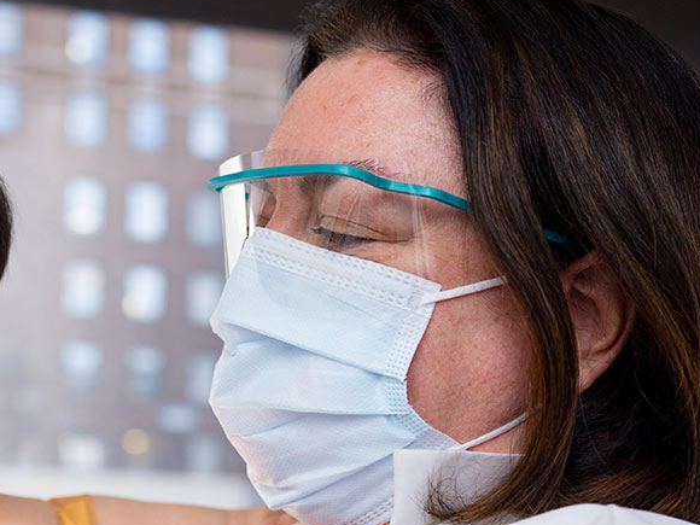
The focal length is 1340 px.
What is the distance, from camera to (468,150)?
1.16 m

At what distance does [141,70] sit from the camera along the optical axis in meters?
3.21

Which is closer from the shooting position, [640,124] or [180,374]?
[640,124]

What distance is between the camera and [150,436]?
3213mm

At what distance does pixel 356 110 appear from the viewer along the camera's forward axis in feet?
4.02

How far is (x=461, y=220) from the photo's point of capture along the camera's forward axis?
3.89 feet

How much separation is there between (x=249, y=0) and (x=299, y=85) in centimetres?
198

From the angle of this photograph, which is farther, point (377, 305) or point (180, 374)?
point (180, 374)

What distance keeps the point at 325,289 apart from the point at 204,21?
220cm

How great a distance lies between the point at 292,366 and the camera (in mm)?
1215

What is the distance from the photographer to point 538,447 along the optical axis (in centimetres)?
115

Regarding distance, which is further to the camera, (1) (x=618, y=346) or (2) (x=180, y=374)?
(2) (x=180, y=374)

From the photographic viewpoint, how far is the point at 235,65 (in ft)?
10.9

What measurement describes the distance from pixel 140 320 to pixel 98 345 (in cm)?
12

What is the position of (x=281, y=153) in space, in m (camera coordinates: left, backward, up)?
(0.07, -1.27, 0.10)

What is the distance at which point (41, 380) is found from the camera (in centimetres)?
309

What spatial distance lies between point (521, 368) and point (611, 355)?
86mm

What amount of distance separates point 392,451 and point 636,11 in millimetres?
2754

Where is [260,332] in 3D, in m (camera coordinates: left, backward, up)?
(0.08, -1.23, -0.06)

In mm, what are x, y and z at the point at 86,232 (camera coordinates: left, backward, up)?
(623, -3117, 72)

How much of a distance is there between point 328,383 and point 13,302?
201 cm
